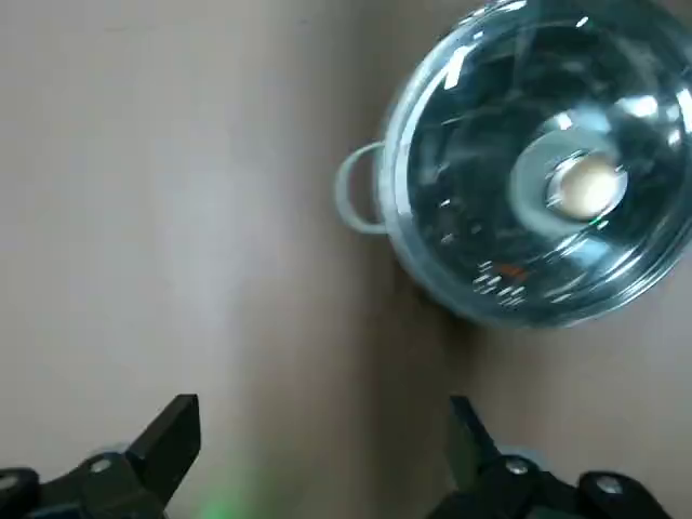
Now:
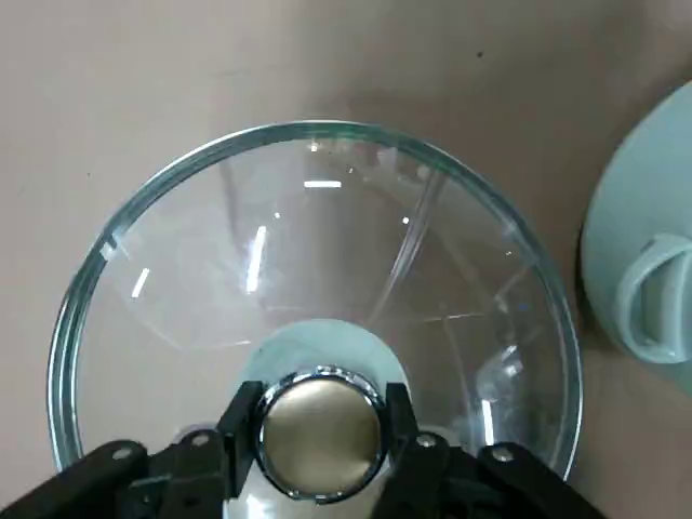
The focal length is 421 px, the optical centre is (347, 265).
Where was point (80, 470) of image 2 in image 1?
on the gripper
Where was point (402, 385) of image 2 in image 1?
on the gripper
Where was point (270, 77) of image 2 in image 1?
[153, 33]
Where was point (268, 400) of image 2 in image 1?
moved
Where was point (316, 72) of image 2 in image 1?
[185, 31]
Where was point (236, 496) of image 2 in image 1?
on the gripper
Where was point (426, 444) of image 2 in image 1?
on the gripper
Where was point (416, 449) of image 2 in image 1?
on the gripper
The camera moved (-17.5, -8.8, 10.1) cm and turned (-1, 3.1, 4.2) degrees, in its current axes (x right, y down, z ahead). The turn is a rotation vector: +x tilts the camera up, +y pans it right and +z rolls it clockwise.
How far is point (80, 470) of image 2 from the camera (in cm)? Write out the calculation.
Match in image 1: it moves with the camera, so can't triangulate
Estimated depth ≈ 9.4 cm
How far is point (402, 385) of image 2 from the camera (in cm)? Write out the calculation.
Match in image 1: it moves with the camera, so can't triangulate
Estimated depth ≈ 14.2 cm
